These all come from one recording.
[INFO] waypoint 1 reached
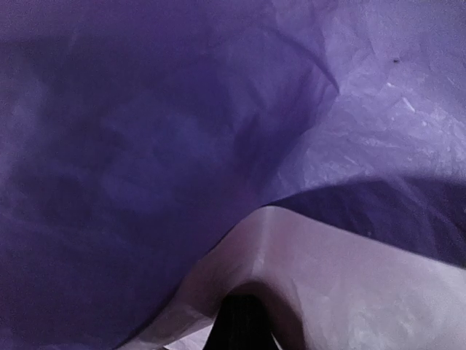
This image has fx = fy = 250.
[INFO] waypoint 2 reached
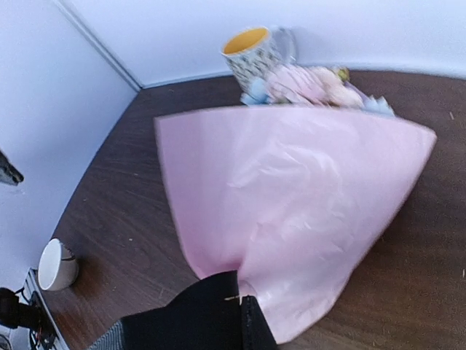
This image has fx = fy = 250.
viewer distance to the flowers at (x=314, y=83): 259 millimeters
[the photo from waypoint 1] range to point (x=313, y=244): 73 millimeters
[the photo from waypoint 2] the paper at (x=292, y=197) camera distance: 210 millimeters
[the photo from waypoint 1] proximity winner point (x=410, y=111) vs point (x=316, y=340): point (x=410, y=111)
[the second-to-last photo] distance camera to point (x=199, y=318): 85 millimeters
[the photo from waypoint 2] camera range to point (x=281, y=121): 210 millimeters
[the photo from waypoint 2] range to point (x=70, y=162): 655 millimeters
